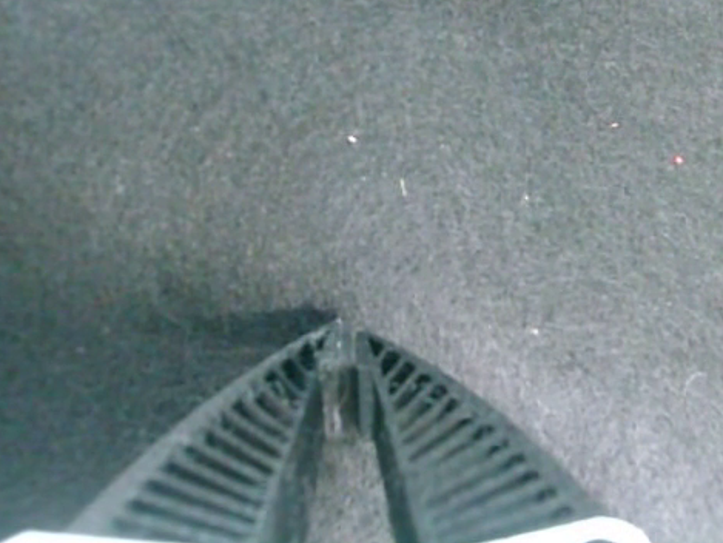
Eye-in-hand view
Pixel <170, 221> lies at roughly 5 in from the camera.
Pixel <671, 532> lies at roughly 6 in from the camera.
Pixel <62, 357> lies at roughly 5 in from the camera.
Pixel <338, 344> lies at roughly 5 in from the camera.
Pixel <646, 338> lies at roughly 6 in from the camera.
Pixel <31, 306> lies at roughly 5 in from the camera.
